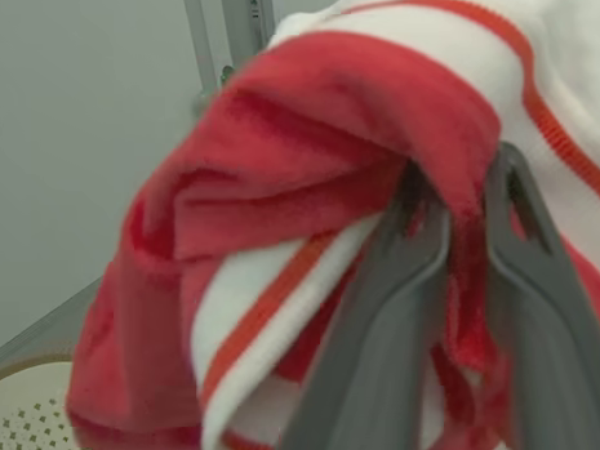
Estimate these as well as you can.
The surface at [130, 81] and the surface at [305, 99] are 73.4 cm apart.
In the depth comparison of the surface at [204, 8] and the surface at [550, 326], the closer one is the surface at [550, 326].
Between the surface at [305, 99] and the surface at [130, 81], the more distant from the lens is the surface at [130, 81].
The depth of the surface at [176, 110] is 84.6 cm.
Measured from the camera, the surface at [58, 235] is 77.3 cm away.
